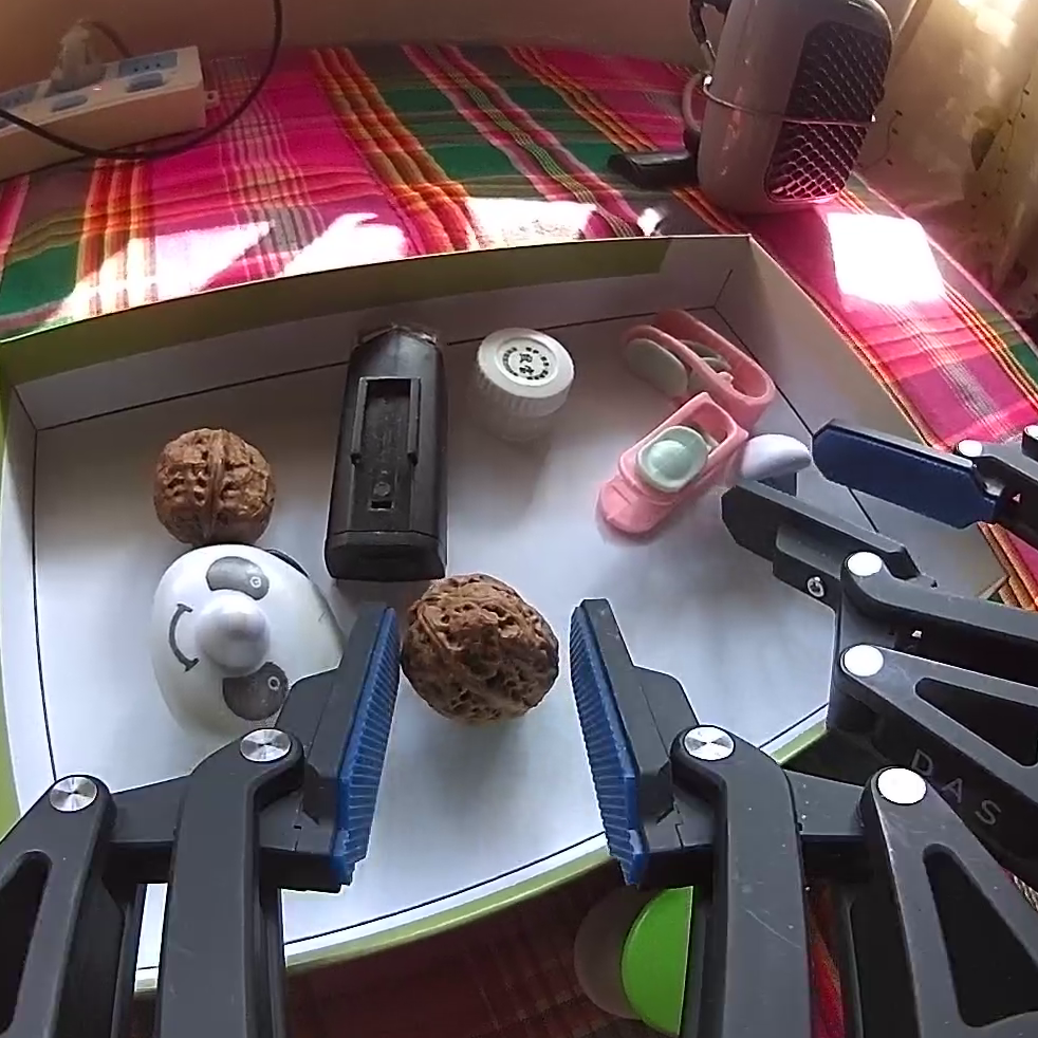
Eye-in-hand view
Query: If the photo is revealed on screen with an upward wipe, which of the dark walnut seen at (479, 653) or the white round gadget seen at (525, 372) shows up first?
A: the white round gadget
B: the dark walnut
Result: B
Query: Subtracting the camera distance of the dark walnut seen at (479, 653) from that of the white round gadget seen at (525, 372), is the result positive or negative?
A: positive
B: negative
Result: A
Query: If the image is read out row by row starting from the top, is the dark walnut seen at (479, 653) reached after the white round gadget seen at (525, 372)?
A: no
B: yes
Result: B
